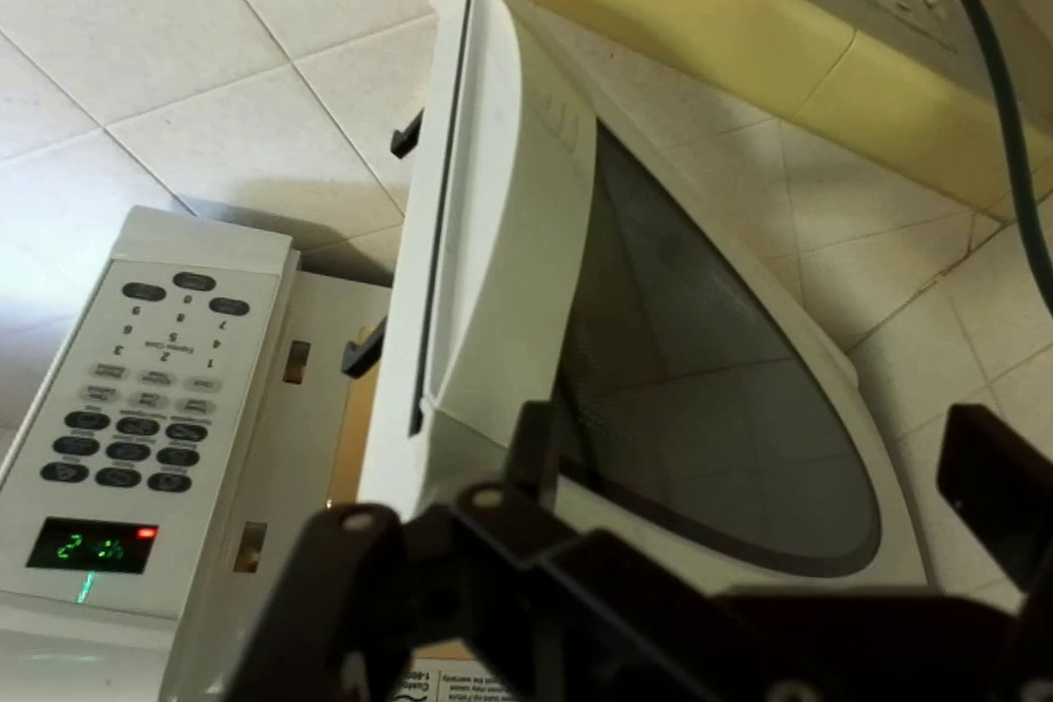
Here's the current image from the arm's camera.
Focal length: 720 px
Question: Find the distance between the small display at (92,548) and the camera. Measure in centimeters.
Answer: approximately 27.5cm

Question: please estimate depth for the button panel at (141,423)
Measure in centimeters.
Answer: approximately 30.8cm

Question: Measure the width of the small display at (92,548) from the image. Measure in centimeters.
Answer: approximately 2.0cm

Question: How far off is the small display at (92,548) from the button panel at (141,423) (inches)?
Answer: approximately 2.2in

